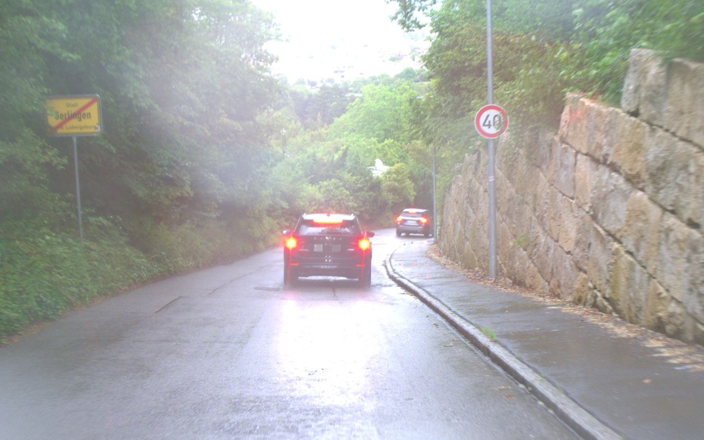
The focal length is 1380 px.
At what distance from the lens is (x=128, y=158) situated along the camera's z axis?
93.9 feet

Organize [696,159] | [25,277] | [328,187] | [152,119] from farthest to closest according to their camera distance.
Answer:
[328,187] → [152,119] → [25,277] → [696,159]

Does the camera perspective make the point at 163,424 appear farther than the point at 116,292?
No

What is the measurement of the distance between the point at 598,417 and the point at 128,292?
14161 millimetres

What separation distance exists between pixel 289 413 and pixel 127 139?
59.2ft

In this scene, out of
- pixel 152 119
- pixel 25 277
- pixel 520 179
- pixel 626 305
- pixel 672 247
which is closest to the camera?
pixel 672 247

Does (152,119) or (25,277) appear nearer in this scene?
(25,277)

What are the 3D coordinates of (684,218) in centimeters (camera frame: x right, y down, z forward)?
(316, -2, 1318)

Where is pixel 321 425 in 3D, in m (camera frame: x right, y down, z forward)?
(-0.21, 1.39, 9.42)

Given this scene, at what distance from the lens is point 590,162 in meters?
18.5

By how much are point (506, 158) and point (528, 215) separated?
178 inches

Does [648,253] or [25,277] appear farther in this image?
[25,277]

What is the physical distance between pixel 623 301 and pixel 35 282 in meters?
7.10

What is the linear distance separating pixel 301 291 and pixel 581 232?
6.60m

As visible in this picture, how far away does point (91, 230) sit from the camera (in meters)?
24.8

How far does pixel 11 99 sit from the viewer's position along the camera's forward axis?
17584 mm

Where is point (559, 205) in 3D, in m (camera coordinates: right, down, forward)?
(3.10, -0.21, 20.68)

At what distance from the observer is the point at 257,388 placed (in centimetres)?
1112

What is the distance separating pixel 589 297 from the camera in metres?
17.8

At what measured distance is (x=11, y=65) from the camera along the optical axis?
1722 cm

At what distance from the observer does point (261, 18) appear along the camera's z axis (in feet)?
130

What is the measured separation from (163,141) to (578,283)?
12241 mm

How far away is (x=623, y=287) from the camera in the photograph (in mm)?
15594
